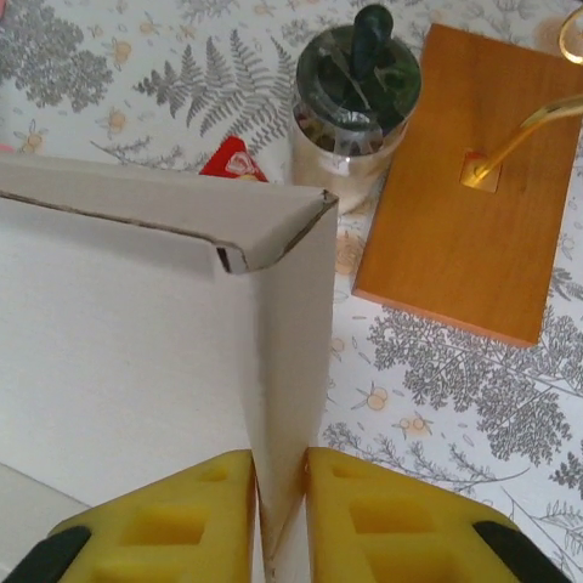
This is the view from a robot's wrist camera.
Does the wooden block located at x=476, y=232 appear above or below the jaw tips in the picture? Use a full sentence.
The wooden block located at x=476, y=232 appears above the jaw tips in the picture.
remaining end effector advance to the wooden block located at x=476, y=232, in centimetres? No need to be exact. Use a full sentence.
Looking down the gripper's axis, the fingertips are behind the wooden block located at x=476, y=232 by 23 cm.
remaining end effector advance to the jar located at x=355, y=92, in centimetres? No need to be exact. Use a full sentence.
Looking down the gripper's axis, the fingertips are behind the jar located at x=355, y=92 by 17 cm.
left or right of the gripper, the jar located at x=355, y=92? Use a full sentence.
The lateral correction needed for the jar located at x=355, y=92 is to the right.
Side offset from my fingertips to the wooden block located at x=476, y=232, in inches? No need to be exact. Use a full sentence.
To be in line with the wooden block located at x=476, y=232, the fingertips should slide 5 in right.
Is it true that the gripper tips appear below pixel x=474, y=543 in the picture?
No.
